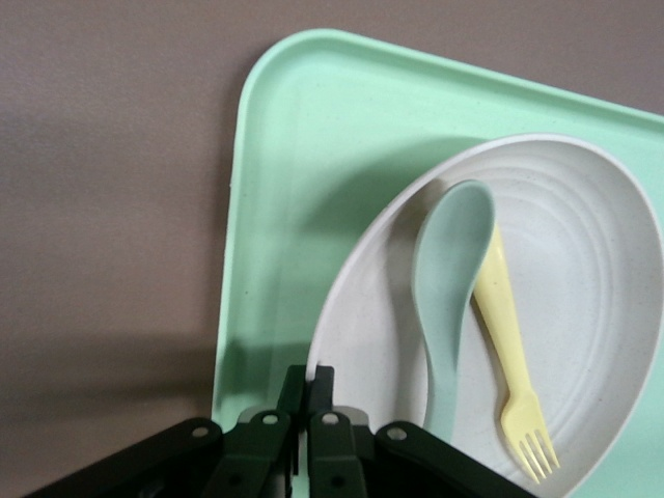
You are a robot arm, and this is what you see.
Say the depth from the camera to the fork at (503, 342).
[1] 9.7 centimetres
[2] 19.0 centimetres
[2]
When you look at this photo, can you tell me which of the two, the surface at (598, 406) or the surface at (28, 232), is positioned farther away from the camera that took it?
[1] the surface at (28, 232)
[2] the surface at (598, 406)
[2]
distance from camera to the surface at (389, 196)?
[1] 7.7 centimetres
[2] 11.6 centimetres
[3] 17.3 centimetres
[3]
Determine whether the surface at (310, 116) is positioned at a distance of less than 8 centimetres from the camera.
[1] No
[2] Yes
[1]
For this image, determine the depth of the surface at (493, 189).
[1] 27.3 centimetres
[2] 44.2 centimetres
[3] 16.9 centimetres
[3]
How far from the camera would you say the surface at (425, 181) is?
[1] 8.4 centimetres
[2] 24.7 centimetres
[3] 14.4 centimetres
[3]
